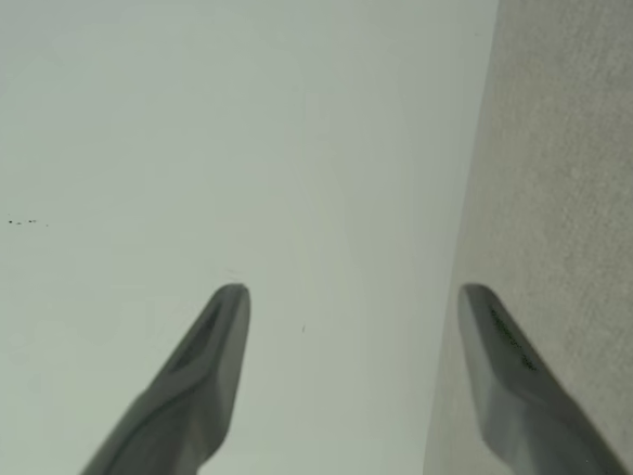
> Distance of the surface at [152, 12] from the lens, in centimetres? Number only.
54.1
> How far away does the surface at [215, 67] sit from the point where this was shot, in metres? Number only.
0.567
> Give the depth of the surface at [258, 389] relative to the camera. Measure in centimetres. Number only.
82.0
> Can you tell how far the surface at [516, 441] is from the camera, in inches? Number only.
3.0
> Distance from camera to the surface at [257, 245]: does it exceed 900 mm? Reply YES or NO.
NO
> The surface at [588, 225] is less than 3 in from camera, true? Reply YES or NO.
NO
